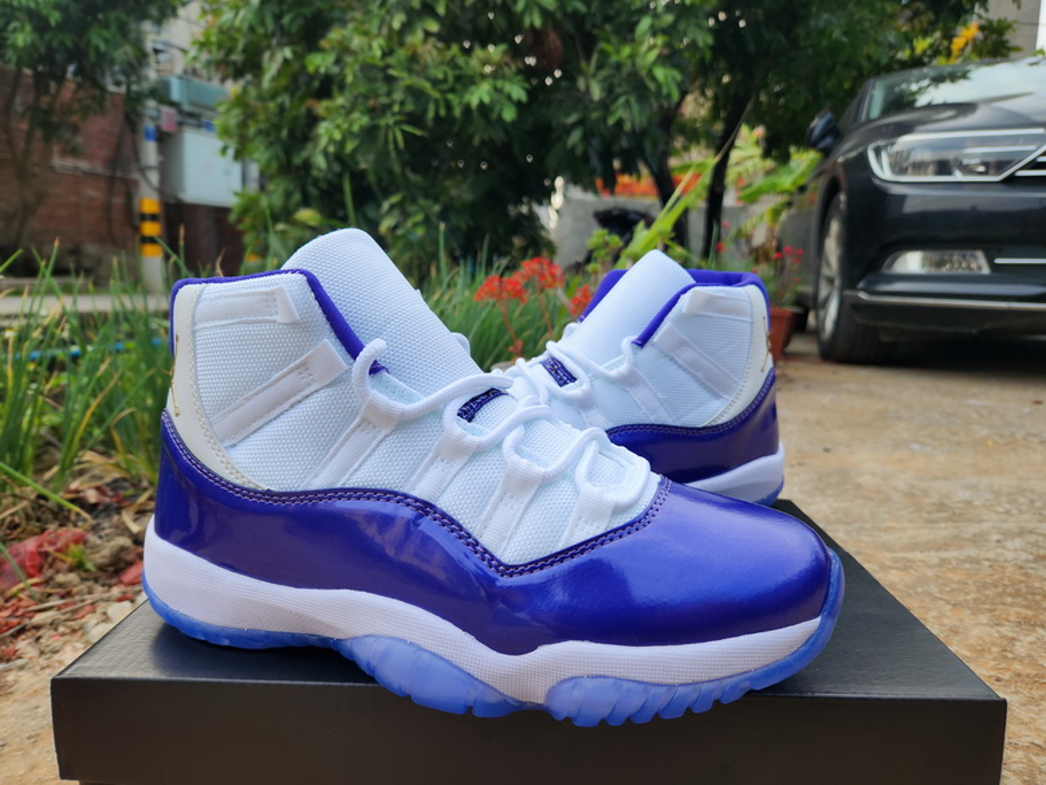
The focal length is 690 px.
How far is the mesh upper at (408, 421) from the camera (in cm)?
28.3
